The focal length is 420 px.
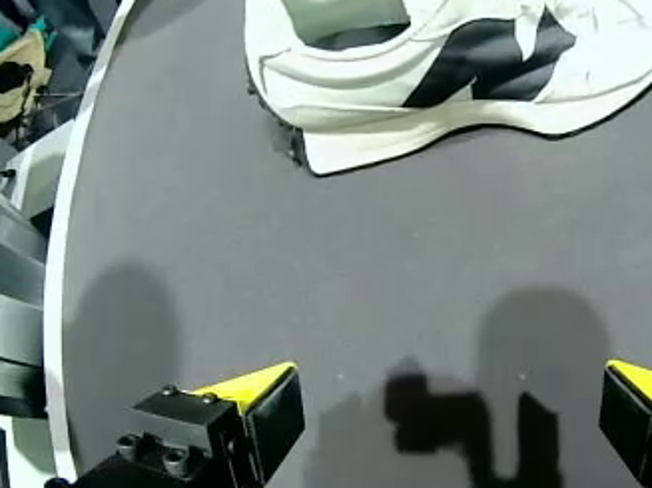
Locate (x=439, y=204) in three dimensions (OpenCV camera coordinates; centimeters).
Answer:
(6.7, -2.4, 24.3)

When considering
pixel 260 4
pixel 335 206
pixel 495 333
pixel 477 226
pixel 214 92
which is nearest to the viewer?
pixel 260 4

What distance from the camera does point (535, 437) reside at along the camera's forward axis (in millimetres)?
183

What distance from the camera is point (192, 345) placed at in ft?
0.87

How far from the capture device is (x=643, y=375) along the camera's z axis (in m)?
0.08

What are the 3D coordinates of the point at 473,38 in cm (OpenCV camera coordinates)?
(6.7, -10.1, 17.9)

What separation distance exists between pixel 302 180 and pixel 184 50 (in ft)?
0.73

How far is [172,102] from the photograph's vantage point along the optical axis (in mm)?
355

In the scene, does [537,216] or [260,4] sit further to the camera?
[537,216]

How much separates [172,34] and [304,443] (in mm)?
409

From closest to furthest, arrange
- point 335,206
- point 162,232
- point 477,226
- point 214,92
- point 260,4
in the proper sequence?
point 260,4 → point 477,226 → point 335,206 → point 162,232 → point 214,92

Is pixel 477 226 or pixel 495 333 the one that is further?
pixel 477 226

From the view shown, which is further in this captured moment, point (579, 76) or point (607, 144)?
point (607, 144)

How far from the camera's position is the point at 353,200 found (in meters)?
0.26

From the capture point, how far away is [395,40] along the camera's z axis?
0.599 ft

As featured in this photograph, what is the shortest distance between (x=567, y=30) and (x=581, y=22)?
12mm

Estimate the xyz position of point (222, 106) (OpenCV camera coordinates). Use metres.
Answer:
(-0.090, -0.109, 0.330)

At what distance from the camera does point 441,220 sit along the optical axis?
23.9 cm

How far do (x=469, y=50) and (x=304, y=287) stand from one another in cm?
16.1

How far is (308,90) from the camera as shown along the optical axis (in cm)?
21.0

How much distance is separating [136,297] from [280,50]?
8.08 inches

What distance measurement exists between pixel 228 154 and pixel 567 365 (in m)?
0.27

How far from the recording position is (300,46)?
0.19 m
